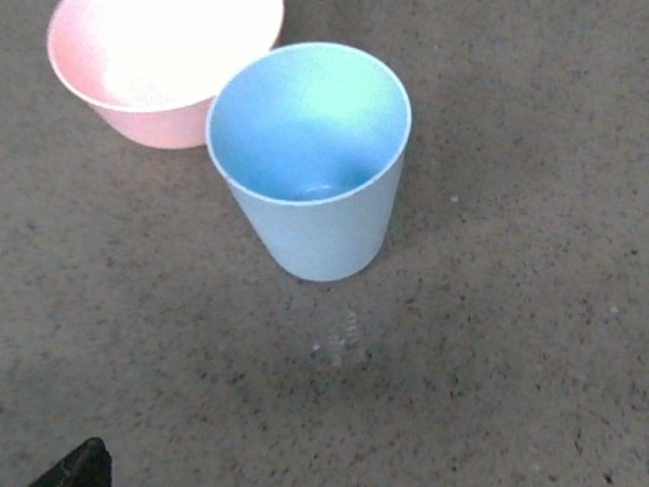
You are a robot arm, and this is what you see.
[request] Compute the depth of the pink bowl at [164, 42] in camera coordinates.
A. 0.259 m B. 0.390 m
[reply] B
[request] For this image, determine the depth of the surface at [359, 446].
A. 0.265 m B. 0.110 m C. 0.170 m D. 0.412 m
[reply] A
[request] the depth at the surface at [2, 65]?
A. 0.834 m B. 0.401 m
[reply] B
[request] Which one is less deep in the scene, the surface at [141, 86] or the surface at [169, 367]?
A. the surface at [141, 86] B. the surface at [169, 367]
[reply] B
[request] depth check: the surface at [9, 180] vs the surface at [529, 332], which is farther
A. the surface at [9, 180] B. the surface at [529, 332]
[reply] A
